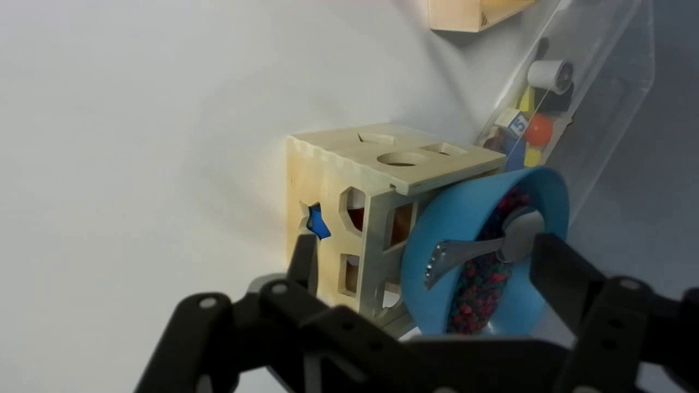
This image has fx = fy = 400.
Q: Which is further off, the spot at pixel column 137, row 144 or the spot at pixel column 444, row 48?
A: the spot at pixel column 444, row 48
Q: Depth comparison between the spot at pixel column 55, row 287 and the spot at pixel column 526, row 194: which is farther?
A: the spot at pixel column 526, row 194
Q: Is the spot at pixel column 122, row 26 nearer the camera than the spot at pixel column 180, row 356 is? (yes/no)
A: no
Q: Estimate the distance between the camera and the spot at pixel column 143, row 135.
A: 27.1 cm
Q: What is the true 3D distance from the spot at pixel column 180, row 356 to the spot at pixel column 122, row 26?
A: 23.1 cm
